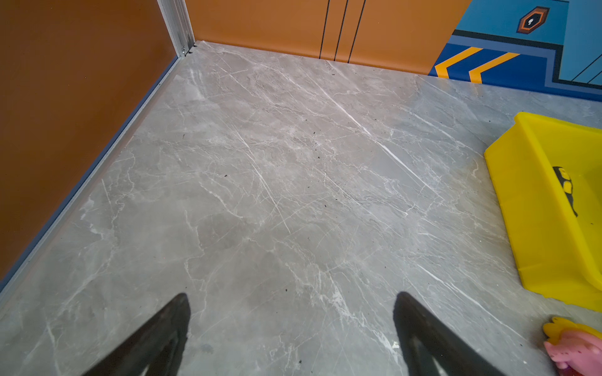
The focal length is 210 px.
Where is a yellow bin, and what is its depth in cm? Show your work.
Location: (544, 158)
Edge pixels: (543, 116), (543, 295)
Size in pixels = 295 − 116 = 179 px
Physical size ≈ 23.9 cm
Depth = focal length × physical size ÷ size in pixels = 210 × 23.9 ÷ 179 = 28.0 cm
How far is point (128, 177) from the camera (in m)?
0.30
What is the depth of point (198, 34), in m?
0.52
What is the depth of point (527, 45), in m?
0.46
